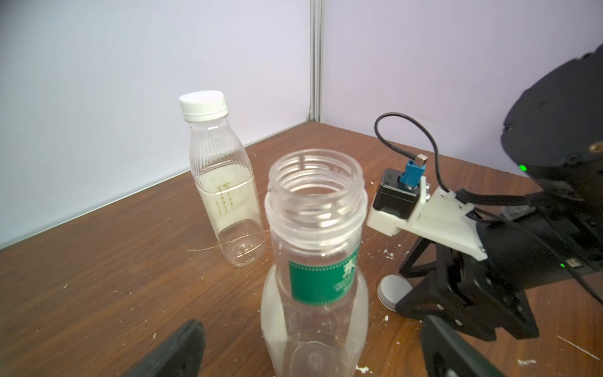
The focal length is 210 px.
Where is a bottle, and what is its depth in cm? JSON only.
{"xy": [220, 165], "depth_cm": 22.1}
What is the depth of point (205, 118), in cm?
19.5
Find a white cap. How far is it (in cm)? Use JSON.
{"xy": [204, 105], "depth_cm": 19.0}
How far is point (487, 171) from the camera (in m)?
0.466
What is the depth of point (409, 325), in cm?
23.3
